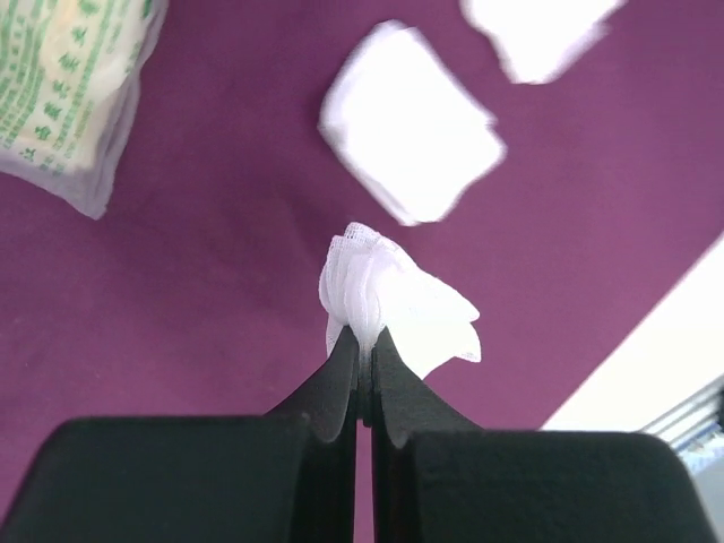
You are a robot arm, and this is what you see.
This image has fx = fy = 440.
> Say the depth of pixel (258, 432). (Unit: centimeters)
Looks like 3.3cm.
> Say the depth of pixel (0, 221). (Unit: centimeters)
Looks like 15.2cm.
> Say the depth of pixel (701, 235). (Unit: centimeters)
Looks like 30.6cm.
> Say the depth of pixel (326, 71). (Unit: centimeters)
Looks like 17.1cm.
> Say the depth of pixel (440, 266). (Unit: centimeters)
Looks like 23.2cm.
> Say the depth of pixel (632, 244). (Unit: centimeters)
Looks like 28.3cm.
